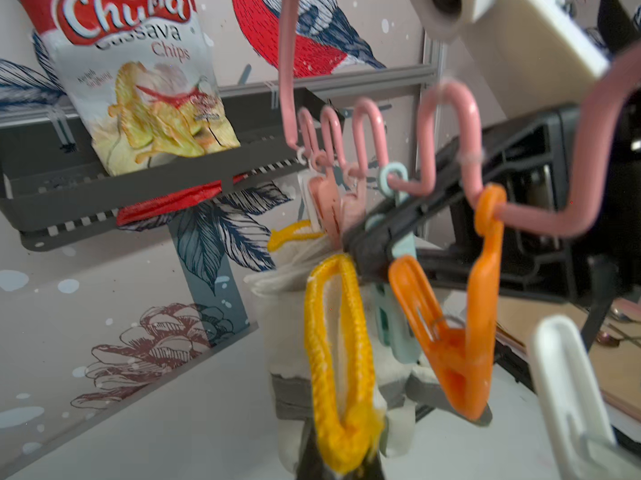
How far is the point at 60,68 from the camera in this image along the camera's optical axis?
1.051 ft

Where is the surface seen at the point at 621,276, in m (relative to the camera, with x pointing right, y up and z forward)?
(0.102, -0.012, 0.098)

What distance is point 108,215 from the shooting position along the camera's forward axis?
323 mm

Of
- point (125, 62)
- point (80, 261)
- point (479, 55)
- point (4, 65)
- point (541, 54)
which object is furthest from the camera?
point (80, 261)

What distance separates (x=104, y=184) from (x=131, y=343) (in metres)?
0.354

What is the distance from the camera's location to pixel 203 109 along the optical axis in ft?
1.221

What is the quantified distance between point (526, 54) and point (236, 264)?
0.586 m

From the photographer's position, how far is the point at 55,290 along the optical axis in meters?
0.461

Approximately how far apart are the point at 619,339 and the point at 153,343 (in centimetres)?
84.8

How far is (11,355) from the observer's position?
451mm

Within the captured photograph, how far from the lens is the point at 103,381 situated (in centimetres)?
53.3

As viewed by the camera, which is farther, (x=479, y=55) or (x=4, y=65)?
(x=4, y=65)

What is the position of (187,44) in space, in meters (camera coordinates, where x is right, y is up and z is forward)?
(-0.150, 0.208, 0.350)

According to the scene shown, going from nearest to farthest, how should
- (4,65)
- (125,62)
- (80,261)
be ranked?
1. (125,62)
2. (4,65)
3. (80,261)

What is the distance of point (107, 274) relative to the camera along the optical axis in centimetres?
49.7

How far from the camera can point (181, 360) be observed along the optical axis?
607 millimetres

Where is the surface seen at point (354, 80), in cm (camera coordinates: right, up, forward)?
(6.8, 29.2, 58.9)

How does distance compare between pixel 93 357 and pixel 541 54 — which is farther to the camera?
pixel 93 357

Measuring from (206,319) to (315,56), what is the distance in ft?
1.733

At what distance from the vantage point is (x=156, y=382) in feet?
1.891

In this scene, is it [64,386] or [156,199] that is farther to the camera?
[64,386]

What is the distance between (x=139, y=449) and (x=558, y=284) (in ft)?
1.866
